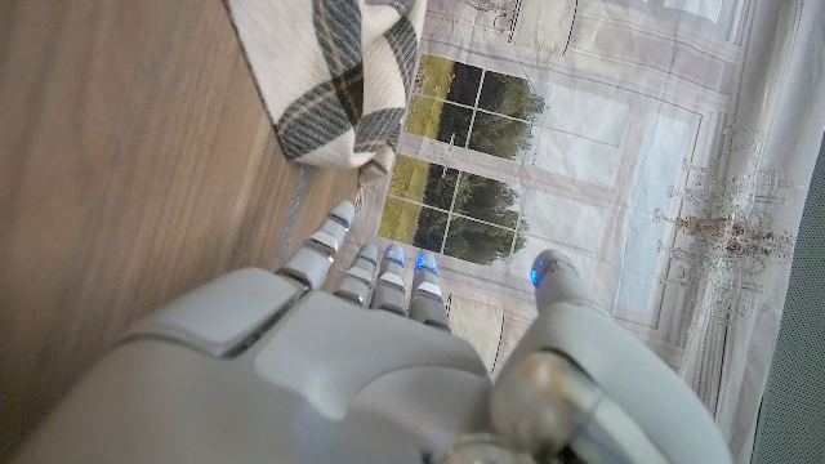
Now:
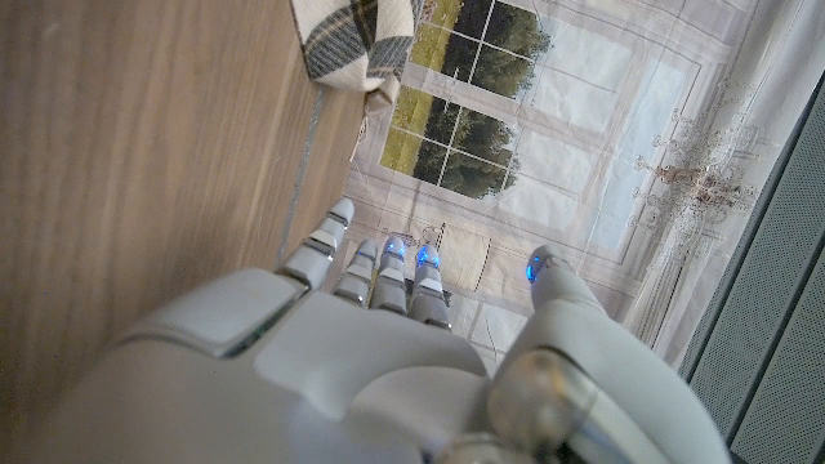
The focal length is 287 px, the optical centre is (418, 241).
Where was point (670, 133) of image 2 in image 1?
[684, 182]
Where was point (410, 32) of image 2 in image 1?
[402, 104]
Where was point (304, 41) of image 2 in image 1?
[276, 121]
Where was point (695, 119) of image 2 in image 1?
[707, 166]
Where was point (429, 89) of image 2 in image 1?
[426, 156]
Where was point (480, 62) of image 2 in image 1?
[475, 127]
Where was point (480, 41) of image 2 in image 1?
[474, 108]
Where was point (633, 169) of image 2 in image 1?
[651, 222]
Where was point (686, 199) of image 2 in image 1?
[716, 250]
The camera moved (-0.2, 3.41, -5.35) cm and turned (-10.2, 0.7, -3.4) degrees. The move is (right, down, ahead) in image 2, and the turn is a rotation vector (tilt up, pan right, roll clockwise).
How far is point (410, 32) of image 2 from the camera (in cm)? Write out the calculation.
In image 1: (402, 104)
Lens distortion: small, but non-square pixels can throw off triangulation
Depth by eye ≈ 33.8 cm
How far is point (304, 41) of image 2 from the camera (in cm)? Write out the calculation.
In image 1: (276, 121)
Lens distortion: small, but non-square pixels can throw off triangulation
Depth by eye ≈ 23.5 cm
